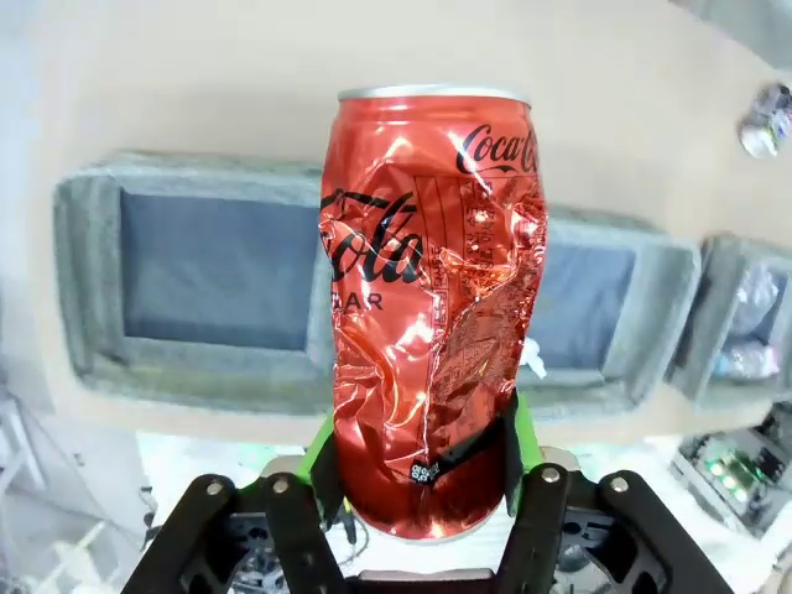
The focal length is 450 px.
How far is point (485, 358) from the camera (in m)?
0.110
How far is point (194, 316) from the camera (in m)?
0.434
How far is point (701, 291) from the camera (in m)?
0.490
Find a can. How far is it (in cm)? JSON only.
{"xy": [433, 309], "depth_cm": 10.1}
